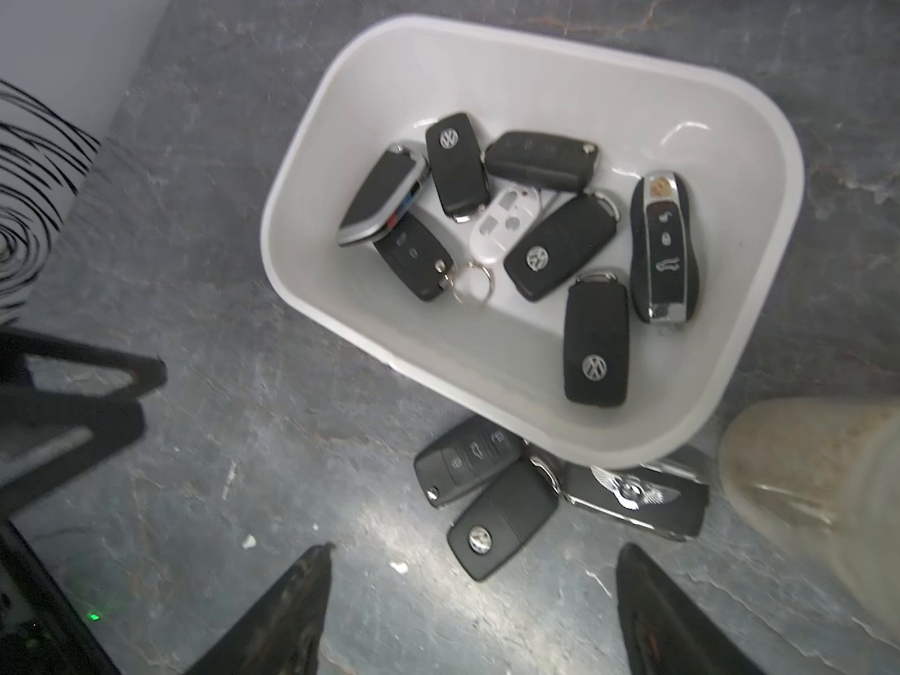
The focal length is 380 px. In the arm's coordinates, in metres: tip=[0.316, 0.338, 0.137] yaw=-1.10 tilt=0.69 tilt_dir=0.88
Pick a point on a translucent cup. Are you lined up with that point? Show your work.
Translucent cup: at (858, 526)
Where the gripper would land if lowered vertically: (545, 471)
Error right in the image ≈ 0.086 m
Error up in the image ≈ 0.009 m (as if seen from straight overhead; perspective puts the point's pixel below the landing spot)
Image right, in the arm's axes = (cos(yaw), sin(yaw)) = (cos(-1.10), sin(-1.10)) = (0.454, -0.891)
Image up, in the arm's axes = (-sin(yaw), cos(yaw)) = (0.891, 0.454)
Move = error right * image right + error up * image up = 0.086 * (0.454, -0.891) + 0.009 * (0.891, 0.454) = (0.047, -0.073) m
New position = tip + move = (0.316, 0.338) + (0.047, -0.073) = (0.363, 0.265) m
Distance to move = sqrt(0.047^2 + (-0.073)^2) = 0.087 m
Lined up (within 0.02 m)? 0.087 >= 0.02, so no
